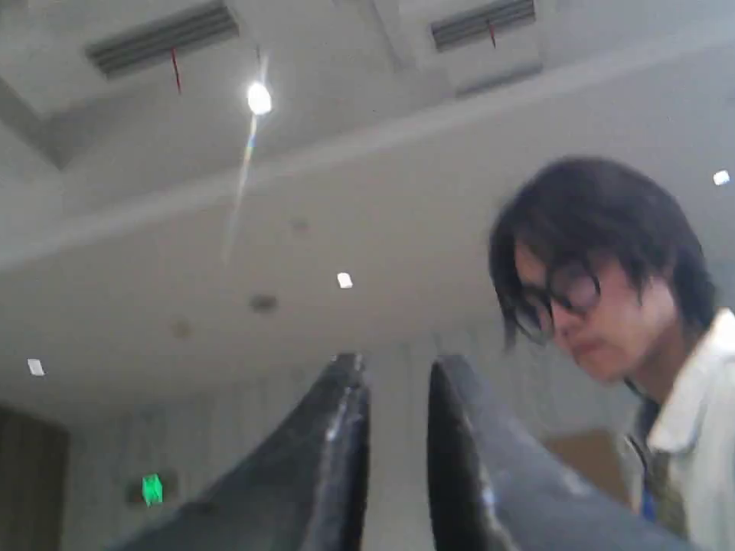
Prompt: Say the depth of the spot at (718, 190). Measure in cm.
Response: 191.1 cm

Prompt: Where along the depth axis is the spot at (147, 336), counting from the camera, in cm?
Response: 243.5 cm

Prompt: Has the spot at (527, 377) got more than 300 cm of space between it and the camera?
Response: No

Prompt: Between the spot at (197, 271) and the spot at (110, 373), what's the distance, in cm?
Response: 71.5 cm

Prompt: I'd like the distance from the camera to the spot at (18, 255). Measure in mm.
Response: 2094 mm

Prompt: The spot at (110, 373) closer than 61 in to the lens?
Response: No

